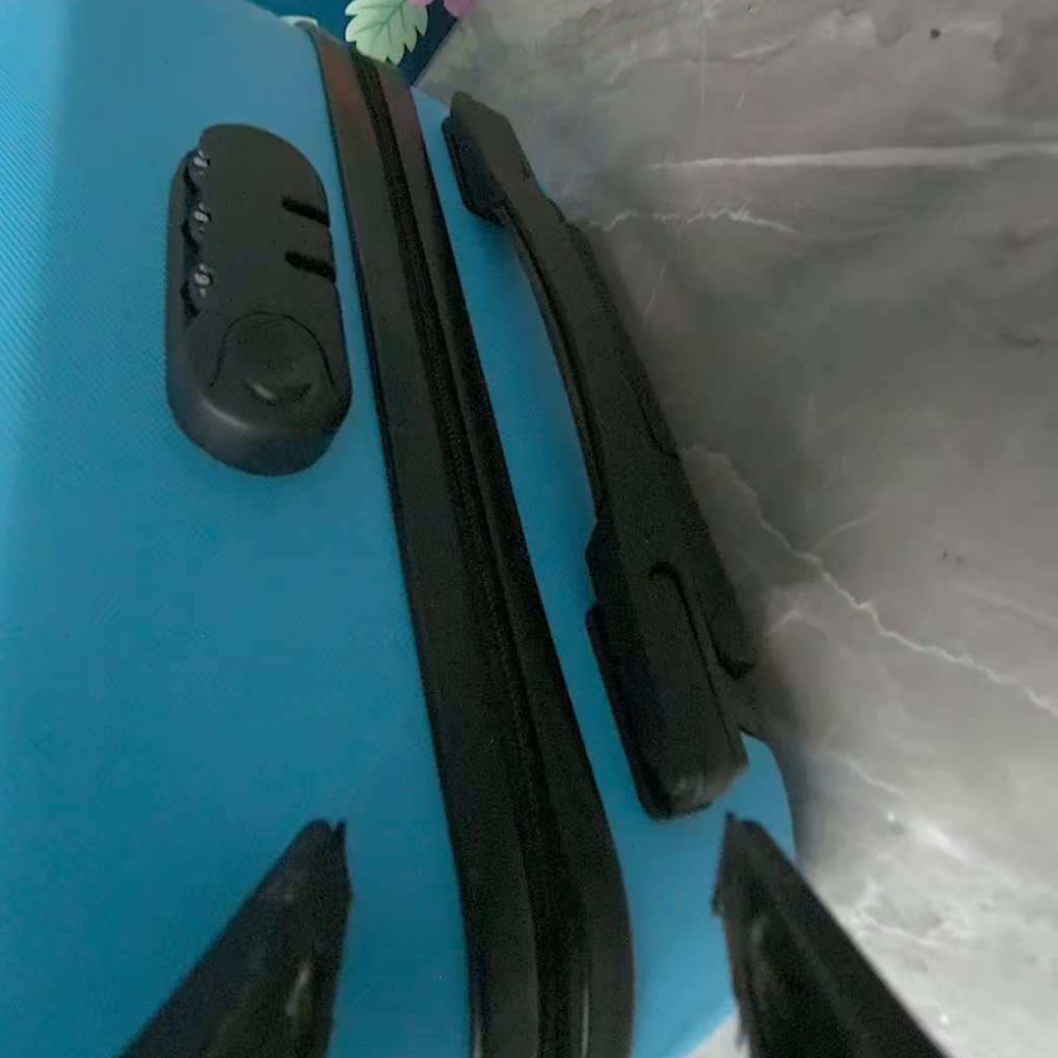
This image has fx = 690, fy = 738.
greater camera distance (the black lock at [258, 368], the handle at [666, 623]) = the handle
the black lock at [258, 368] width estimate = 33 mm
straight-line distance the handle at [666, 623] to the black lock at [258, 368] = 101 mm
